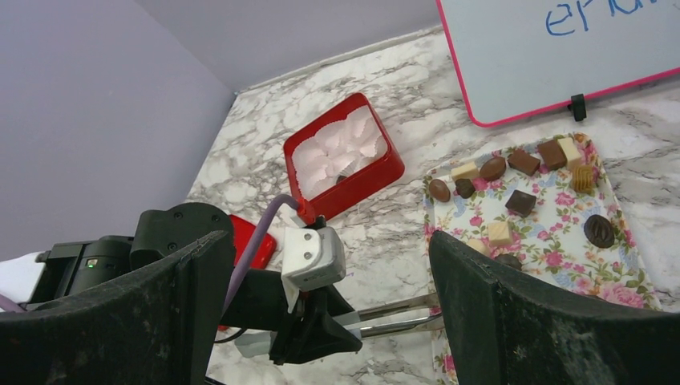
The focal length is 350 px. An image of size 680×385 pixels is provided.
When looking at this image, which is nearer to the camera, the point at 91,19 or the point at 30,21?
the point at 30,21

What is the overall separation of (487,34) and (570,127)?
6.43 inches

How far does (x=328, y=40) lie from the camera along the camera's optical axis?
848mm

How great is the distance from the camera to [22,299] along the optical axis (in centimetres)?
26.4

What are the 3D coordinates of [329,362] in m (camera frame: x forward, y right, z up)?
(0.463, -0.016, -0.224)

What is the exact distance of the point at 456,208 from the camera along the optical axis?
0.48 meters

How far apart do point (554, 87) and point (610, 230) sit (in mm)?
195

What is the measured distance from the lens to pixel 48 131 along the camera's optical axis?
705 millimetres

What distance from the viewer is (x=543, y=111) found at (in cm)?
45.9

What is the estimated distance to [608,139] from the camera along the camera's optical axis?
16.53 inches

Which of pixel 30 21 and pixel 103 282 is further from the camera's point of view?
pixel 30 21

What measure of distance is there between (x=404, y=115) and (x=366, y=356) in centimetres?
40.2

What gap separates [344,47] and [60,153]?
669 millimetres

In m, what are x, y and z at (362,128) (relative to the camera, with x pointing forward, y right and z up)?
(0.617, 0.037, 0.117)

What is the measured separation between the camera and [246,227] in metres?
0.69

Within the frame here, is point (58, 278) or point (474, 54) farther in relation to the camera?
point (474, 54)

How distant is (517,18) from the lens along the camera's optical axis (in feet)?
1.44

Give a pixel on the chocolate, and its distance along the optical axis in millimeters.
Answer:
[522, 201], 416 millimeters
